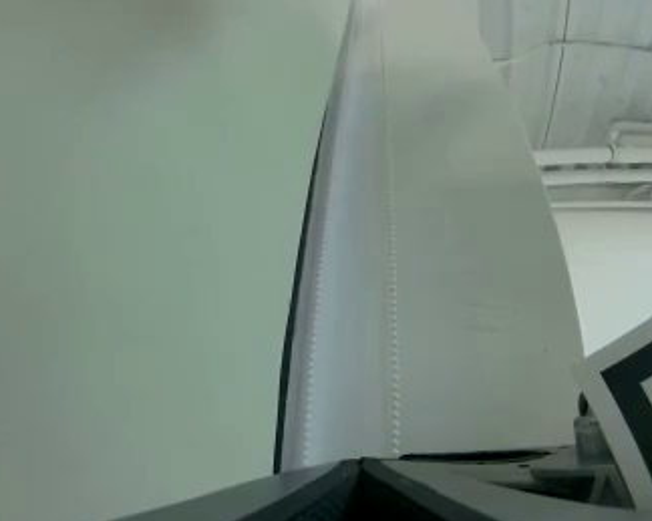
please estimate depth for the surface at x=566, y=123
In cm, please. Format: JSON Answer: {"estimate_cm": 153.0}
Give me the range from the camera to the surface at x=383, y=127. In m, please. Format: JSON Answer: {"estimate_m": 0.336}
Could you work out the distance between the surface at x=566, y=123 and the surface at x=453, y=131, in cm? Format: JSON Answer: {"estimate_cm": 196.6}
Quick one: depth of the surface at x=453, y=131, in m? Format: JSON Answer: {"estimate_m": 0.294}
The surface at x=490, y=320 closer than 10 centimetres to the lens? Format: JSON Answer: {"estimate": false}
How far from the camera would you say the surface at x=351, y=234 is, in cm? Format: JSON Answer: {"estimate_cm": 28.3}
